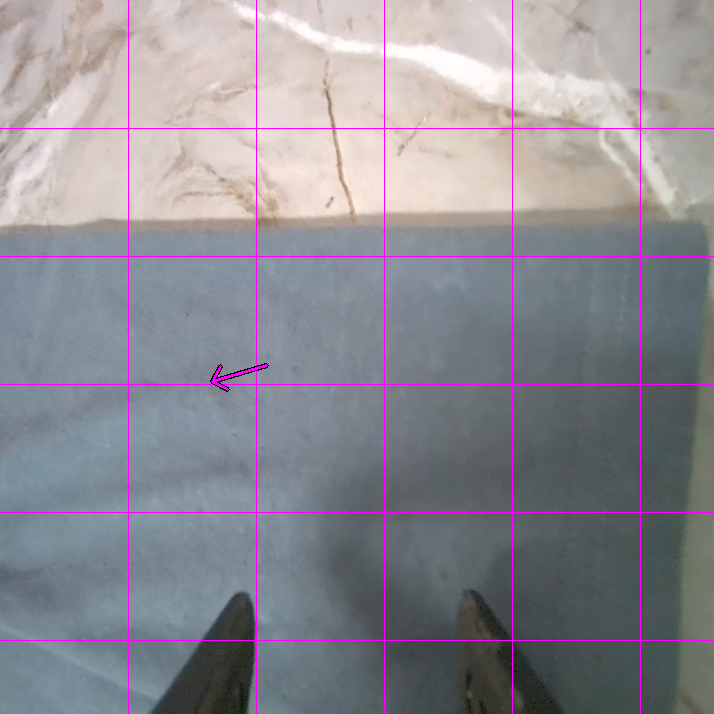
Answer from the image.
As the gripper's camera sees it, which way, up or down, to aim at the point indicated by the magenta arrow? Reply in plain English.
To face the point indicated by the magenta arrow head-on, the arm should shift in its camera frame up.
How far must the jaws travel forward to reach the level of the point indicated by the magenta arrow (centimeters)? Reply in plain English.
The approach depth from the fingertips to the point indicated by the magenta arrow is about 6.0 cm.
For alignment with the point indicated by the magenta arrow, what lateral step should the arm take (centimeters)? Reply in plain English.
The side offset from the fingertips to the point indicated by the magenta arrow works out to 4.3 cm left.
